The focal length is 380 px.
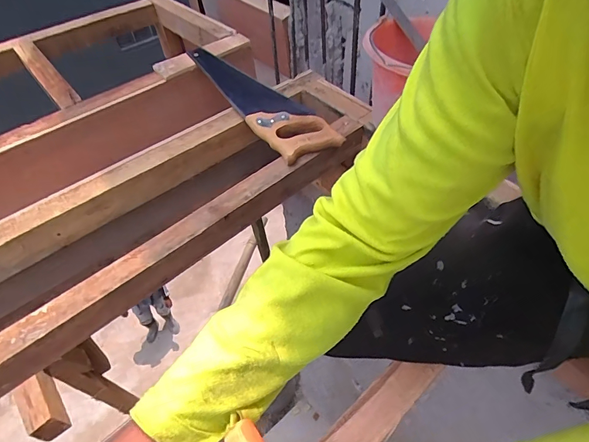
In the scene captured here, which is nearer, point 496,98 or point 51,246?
point 496,98

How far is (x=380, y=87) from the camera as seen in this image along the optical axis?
2.255 ft

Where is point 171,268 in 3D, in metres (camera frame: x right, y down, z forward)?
(-0.198, 0.076, 0.606)

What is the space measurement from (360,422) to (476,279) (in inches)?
7.89

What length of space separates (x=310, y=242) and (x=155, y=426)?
0.160m

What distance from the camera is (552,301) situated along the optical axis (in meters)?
0.378

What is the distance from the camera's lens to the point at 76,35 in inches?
45.85

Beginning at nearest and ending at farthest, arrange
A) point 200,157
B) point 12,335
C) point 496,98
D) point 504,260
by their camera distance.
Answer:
point 496,98 → point 504,260 → point 12,335 → point 200,157

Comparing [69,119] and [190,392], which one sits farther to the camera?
[69,119]

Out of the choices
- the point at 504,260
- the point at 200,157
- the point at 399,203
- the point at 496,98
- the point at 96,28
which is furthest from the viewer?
the point at 96,28

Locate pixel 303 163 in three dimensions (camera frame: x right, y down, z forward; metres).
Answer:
(0.016, -0.108, 0.706)

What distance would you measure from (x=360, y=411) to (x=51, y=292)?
0.731 meters

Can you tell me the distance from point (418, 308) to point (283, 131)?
0.459m

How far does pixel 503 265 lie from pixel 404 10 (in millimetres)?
635

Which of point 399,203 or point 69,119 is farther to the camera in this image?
point 69,119

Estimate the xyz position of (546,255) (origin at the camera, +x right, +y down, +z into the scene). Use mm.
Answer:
(252, 35, 378)

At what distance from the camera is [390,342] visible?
425 millimetres

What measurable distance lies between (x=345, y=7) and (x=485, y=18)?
36.31 inches

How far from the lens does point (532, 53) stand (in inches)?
6.79

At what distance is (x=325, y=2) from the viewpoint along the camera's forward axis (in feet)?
3.252

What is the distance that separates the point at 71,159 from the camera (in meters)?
0.903

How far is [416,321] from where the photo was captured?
1.353 feet

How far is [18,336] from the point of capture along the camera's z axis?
508mm
